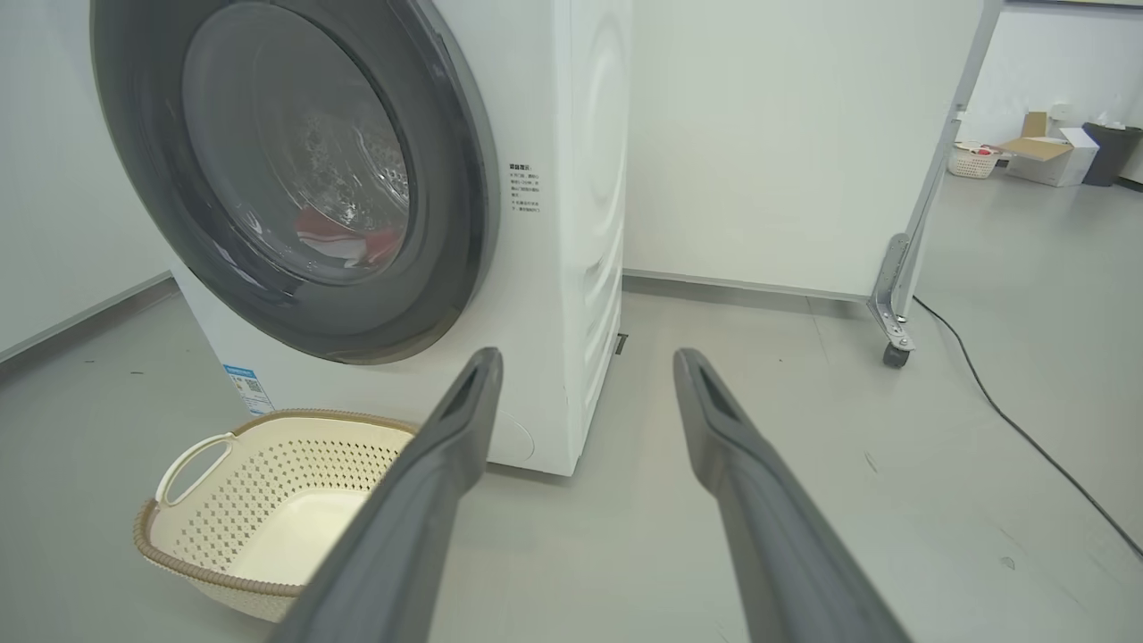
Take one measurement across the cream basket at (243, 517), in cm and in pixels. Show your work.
True size ≈ 21.9 cm
Edge pixels: (195, 585), (320, 411)
Apparent size = sqrt((320 - 195)^2 + (585 - 411)^2) = 214 px
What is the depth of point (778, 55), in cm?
74.2
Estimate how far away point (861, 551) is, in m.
0.529
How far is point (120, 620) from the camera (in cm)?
45.9
